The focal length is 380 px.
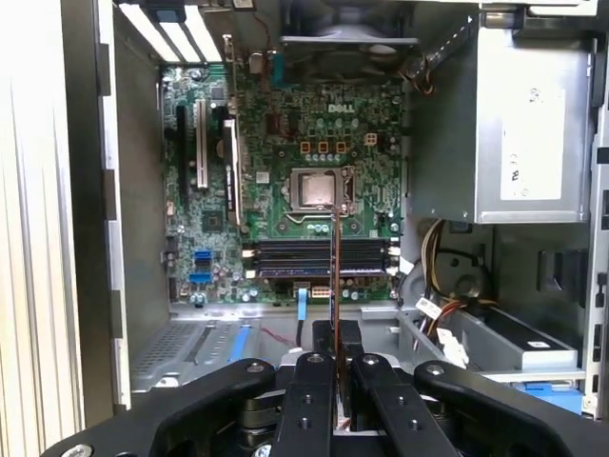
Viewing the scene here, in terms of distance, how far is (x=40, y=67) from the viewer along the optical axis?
1.249 ft

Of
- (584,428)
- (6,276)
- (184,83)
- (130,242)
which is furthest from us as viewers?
(6,276)

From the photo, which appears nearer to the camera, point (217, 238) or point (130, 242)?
point (130, 242)

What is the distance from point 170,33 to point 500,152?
273mm

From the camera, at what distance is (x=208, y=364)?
0.293 metres

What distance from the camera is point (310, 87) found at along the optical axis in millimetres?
382

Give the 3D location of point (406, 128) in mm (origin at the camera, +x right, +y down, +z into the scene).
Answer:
(108, -111, 397)

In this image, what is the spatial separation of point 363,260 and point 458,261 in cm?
11.1

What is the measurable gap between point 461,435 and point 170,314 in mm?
356

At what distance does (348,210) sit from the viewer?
390 mm

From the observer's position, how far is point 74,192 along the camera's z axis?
22.9 centimetres

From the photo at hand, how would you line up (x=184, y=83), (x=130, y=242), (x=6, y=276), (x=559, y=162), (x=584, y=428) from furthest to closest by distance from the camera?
(x=6, y=276)
(x=184, y=83)
(x=130, y=242)
(x=559, y=162)
(x=584, y=428)

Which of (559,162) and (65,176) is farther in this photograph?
(65,176)

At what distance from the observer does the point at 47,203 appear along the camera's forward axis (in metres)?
0.393

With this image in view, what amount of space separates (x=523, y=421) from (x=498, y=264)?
0.358 meters

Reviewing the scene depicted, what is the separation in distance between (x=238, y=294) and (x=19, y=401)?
10.76 inches

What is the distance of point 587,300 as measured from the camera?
0.258 m

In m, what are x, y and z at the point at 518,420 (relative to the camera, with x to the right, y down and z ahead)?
(0.050, 0.044, 0.086)

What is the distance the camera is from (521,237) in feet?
1.163

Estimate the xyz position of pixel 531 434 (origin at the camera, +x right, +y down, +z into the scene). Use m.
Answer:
(0.051, 0.045, 0.084)

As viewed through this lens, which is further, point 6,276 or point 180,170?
point 6,276

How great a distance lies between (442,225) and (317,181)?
0.138 m

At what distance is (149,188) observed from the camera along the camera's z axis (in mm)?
349
